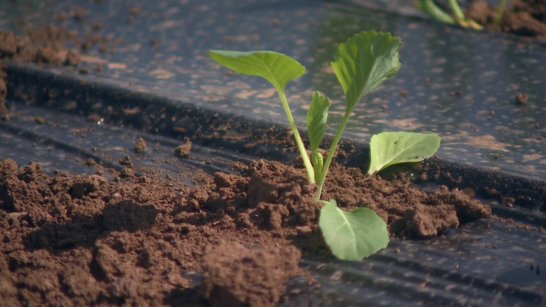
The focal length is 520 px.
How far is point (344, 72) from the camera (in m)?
0.292
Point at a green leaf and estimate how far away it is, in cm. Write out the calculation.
Position in the image: (260, 64)
Endpoints: (207, 53), (303, 73)
Size in pixels = sqrt((303 - 207)^2 + (73 - 53)^2) = 98 px
Physical size ≈ 5.4 cm
Depth = focal length * physical size / size in pixels = 520 * 5.4 / 98 = 28.7 cm
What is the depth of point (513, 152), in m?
0.347
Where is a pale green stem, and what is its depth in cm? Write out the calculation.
Position in the image: (297, 137)
Endpoints: (279, 89), (314, 182)
Size in pixels = sqrt((314 - 279)^2 + (182 - 89)^2) = 99 px
Physical size ≈ 5.9 cm
Depth = focal length * physical size / size in pixels = 520 * 5.9 / 99 = 31.0 cm
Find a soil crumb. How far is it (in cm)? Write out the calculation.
Position in the image: (246, 275)
Endpoints: (202, 280), (299, 268)
Size in pixels = sqrt((299 - 202)^2 + (280 - 268)^2) = 98 px
Physical size ≈ 4.3 cm
Depth = focal length * physical size / size in pixels = 520 * 4.3 / 98 = 22.8 cm
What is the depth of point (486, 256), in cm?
26.1
